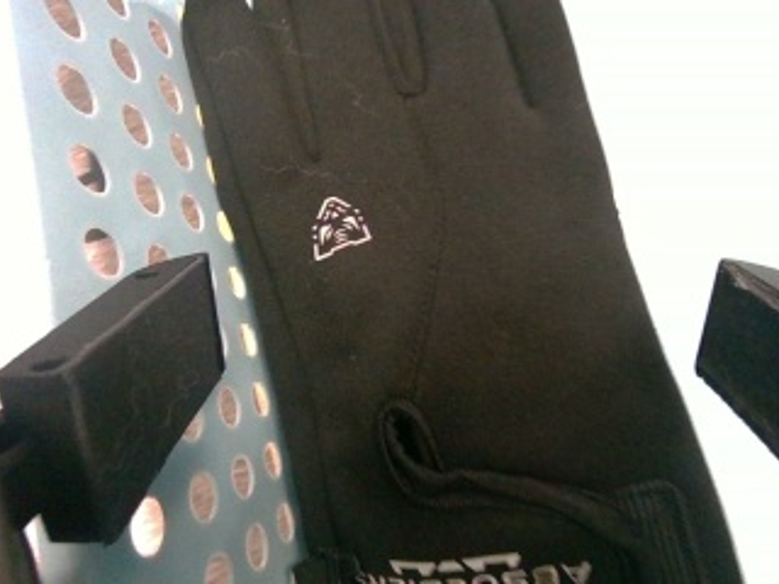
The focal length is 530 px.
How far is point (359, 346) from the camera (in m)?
0.12
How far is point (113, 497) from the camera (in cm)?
6.2
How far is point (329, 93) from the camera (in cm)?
12.2
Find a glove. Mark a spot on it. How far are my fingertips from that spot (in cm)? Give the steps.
Where the fingertips would meet: pixel (449, 269), depth ≈ 10.8 cm
Glove: pixel (492, 444), depth ≈ 10.7 cm
Forward = object depth − fingertip depth = 10.7 − 10.8 = -0.1 cm
Right of the fingertips ≈ 0.9 cm
Down from the fingertips ≈ 3.5 cm
Distance = √(forward² + right² + down²) = √((-0.1)² + 0.9² + 3.5²) = 3.6 cm
